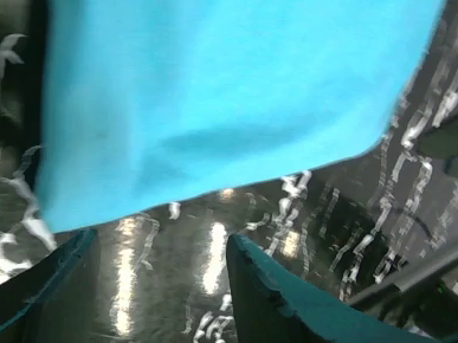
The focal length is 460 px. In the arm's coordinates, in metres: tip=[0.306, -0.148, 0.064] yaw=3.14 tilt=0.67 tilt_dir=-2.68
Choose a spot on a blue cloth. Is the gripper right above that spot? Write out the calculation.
Blue cloth: at (239, 37)
Spot straight below the gripper: (103, 186)
Offset right in the image ≈ 0.064 m
Offset up in the image ≈ 0.047 m
Image right, in the arm's axes = (cos(yaw), sin(yaw)) = (cos(3.14), sin(3.14)) = (-1.000, 0.002)
Image up, in the arm's axes = (-sin(yaw), cos(yaw)) = (-0.002, -1.000)
Move = offset right * image right + offset up * image up = 0.064 * (-1.000, 0.002) + 0.047 * (-0.002, -1.000) = (-0.064, -0.047) m
Goal = tip + move = (0.306, -0.148) + (-0.064, -0.047) = (0.242, -0.195) m
Distance to move = sqrt((-0.064)^2 + (-0.047)^2) = 0.079 m
Lined up (within 0.02 m)? 0.079 >= 0.02, so no
